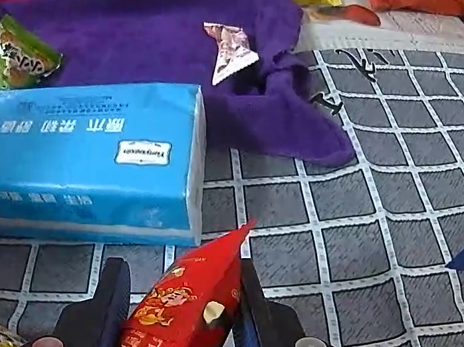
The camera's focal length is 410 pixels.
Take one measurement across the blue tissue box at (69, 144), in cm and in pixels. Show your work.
Real span ≈ 9.2 cm
Opposite edges: (66, 239), (72, 86)
Span in pixels = sqrt((72 - 66)^2 + (239 - 86)^2) = 153 px
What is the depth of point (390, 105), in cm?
29.2
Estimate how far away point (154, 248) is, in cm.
23.2
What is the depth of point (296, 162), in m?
0.265
